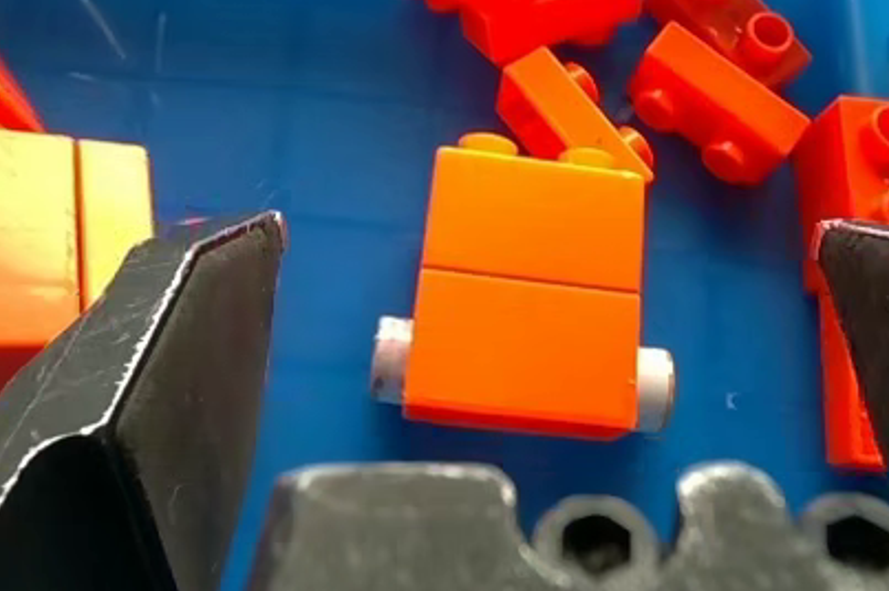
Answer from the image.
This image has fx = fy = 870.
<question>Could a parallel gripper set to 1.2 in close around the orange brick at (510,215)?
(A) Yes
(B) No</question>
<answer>(A)</answer>
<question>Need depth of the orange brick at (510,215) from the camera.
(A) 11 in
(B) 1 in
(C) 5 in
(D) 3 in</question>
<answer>(C)</answer>
